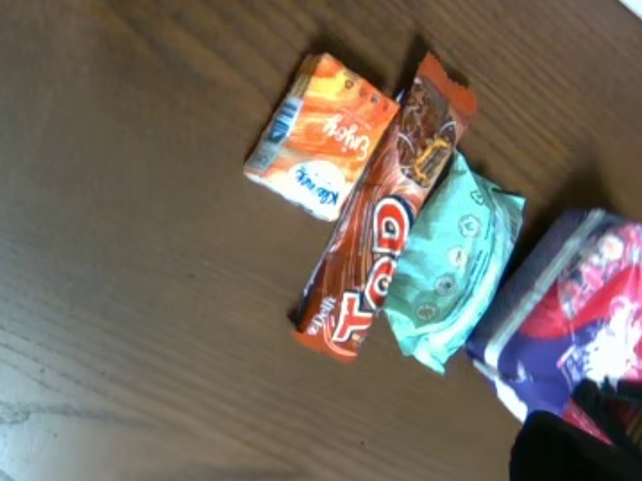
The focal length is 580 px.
Query: Distance, the point at 24,217 to the point at 371,308? Answer in cm.
Result: 19.6 centimetres
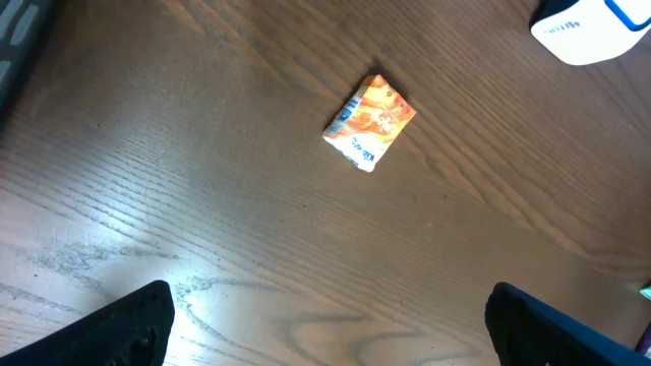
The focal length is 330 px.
Query: Distance, the point at 598,45 to the point at 560,282? Answer in cm.
Result: 32.1 centimetres
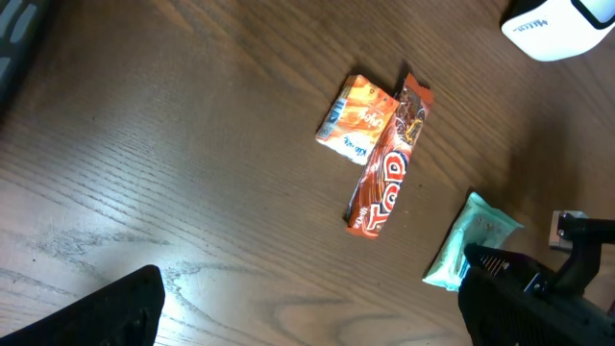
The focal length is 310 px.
Query: Distance, the point at 397,316 to the point at 506,86? Answer in cm.
Result: 32.3 centimetres
